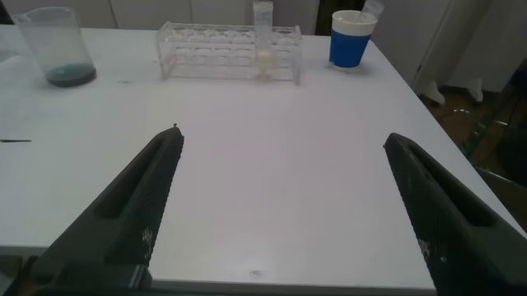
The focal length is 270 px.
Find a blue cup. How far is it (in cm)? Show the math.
Pixel: (354, 25)
Endpoints: (331, 38), (367, 41)
Apparent span = √((367 − 331)² + (41 − 38)²) = 36 px
Physical span ≈ 6.4 cm
Distance = focal length × physical span / apparent span = 270 × 6.4 / 36 = 48.0 cm
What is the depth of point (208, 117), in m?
0.383
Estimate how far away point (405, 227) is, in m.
0.256
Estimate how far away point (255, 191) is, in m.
0.284
